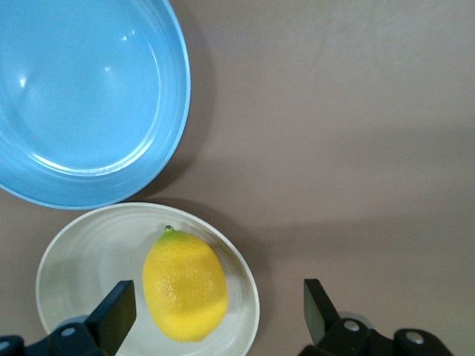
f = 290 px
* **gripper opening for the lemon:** 7 centimetres.
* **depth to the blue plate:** 24 centimetres.
